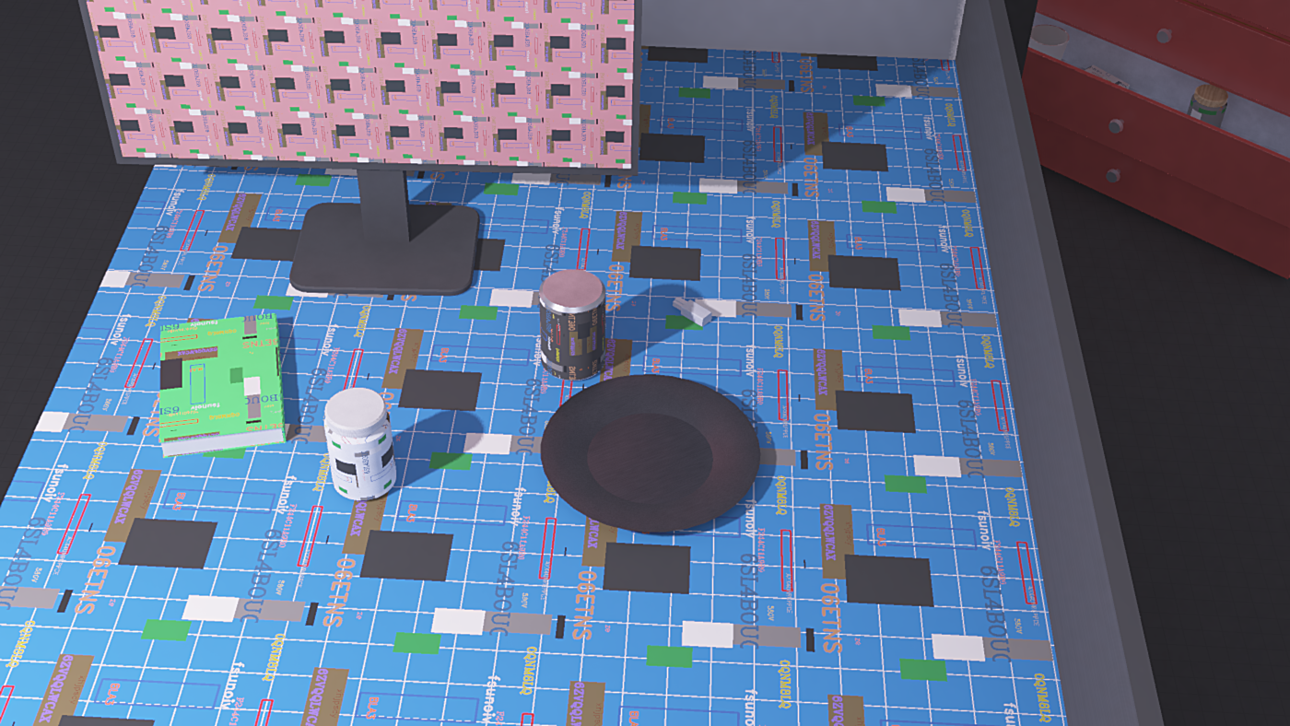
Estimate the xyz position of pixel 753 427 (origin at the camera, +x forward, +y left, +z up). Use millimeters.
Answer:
(1798, -118, -70)

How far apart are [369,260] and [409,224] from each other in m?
0.069

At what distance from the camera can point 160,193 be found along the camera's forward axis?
2.106 m

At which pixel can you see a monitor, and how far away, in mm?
[374,109], 1885 mm

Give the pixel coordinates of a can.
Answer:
(572, 324)

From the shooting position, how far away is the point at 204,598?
5.335 feet

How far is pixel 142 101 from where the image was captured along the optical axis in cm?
188.0

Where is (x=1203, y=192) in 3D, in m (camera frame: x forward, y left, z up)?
(3.226, -1.097, 0.336)

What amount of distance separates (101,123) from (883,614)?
246.2cm

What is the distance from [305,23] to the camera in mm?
1809

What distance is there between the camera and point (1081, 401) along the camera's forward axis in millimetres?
1586

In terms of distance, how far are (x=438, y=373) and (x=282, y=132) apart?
0.338m

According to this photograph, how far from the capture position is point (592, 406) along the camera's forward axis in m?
1.822

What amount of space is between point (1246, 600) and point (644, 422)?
1.292 meters

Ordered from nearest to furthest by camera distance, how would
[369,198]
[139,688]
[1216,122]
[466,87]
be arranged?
1. [139,688]
2. [466,87]
3. [369,198]
4. [1216,122]

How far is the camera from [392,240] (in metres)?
2.027

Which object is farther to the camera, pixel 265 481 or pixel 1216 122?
pixel 1216 122

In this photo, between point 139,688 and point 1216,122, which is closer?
point 139,688

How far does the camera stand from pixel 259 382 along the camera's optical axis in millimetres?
1819
